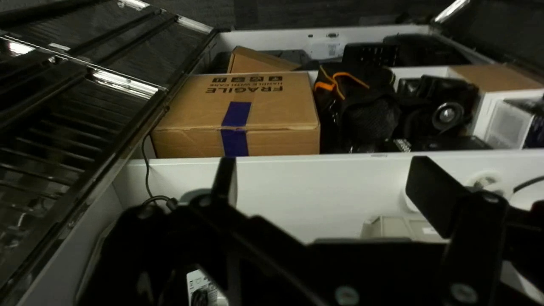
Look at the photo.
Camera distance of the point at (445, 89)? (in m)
That's 0.548 m.

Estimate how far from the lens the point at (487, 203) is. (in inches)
Maybe 4.5 in.

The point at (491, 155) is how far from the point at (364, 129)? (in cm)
About 18.9 cm, straight-line.

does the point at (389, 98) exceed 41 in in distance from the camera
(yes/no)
no

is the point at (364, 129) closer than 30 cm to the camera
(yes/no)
no

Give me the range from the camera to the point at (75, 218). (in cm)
The camera is 36.9 cm from the point at (75, 218).

